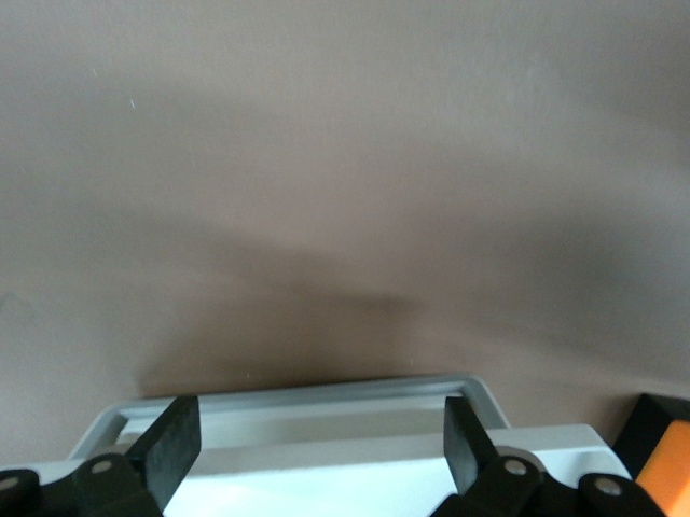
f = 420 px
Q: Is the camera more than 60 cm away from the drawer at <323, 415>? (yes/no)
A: no
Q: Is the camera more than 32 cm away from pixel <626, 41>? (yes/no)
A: no
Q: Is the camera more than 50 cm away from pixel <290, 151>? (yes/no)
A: no
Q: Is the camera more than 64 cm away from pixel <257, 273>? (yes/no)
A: no
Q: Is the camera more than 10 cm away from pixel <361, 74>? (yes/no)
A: yes
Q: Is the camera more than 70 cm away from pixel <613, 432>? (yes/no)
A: no
